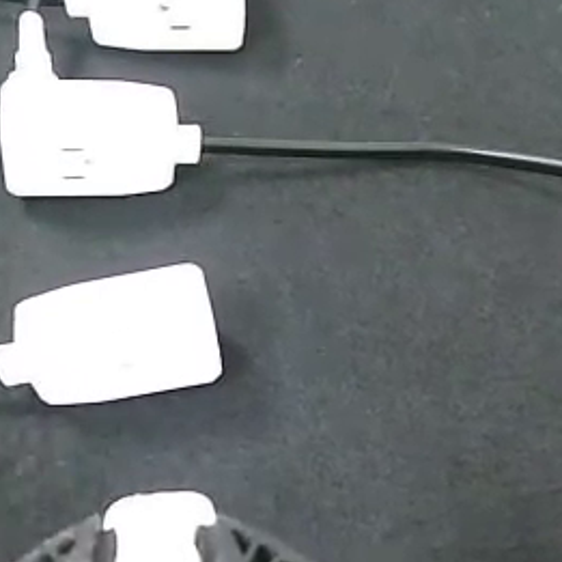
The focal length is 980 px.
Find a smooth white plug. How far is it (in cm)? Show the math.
Location: (123, 336)
Edges: (93, 280), (114, 398)
Size in pixels = √((114 - 93)² + (398 - 280)²) = 120 px
Physical size ≈ 3.0 cm
Depth = focal length × physical size / size in pixels = 980 × 3.0 / 120 = 24.5 cm
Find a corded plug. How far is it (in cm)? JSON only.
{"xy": [74, 136], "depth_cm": 26.1}
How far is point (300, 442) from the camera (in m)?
0.245
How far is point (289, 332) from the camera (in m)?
0.258
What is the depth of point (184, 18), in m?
0.290
